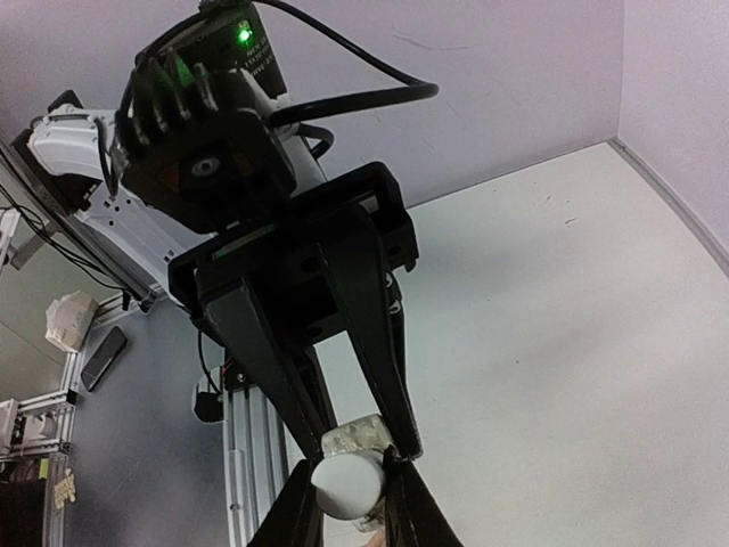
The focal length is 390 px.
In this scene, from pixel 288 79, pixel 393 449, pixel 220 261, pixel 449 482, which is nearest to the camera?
pixel 393 449

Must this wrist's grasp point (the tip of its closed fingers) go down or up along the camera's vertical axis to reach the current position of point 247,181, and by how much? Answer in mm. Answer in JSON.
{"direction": "up", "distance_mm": 77}

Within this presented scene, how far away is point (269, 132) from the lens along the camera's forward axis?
3.52 inches

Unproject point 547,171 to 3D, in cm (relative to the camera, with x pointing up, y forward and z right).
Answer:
(19.0, 64.9, 35.2)

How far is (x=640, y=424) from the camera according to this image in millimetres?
361

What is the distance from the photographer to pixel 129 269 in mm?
713

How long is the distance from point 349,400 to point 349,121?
0.412m

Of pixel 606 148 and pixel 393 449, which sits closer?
pixel 393 449

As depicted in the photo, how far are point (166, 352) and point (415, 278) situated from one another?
47.2cm

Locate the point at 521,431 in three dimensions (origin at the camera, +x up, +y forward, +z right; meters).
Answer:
(-0.187, 0.415, 0.197)

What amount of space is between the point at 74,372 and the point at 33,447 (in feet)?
0.715

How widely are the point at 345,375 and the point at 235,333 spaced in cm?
42.7

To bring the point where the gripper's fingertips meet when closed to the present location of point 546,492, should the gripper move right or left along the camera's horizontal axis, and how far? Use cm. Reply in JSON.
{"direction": "right", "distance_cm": 21.2}

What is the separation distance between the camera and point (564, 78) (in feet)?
1.822

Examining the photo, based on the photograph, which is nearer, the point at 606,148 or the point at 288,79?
the point at 288,79

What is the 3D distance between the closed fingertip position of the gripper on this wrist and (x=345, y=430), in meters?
0.023

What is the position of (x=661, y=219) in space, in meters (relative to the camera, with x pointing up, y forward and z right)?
(0.091, 0.508, 0.502)

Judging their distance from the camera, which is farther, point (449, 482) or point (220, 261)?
point (449, 482)

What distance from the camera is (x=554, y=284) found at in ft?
1.692

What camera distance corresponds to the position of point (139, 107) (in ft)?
0.228

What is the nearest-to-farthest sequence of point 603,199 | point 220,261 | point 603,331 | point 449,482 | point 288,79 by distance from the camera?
1. point 220,261
2. point 449,482
3. point 603,331
4. point 288,79
5. point 603,199

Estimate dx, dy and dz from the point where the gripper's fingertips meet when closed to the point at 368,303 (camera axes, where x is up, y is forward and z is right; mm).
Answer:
(42, 36, 2)

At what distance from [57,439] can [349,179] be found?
33.97 inches

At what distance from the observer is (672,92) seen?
1.452ft

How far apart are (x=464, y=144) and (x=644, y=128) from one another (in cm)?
36.3

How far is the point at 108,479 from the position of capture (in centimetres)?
53.5

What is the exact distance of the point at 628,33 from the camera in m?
0.478
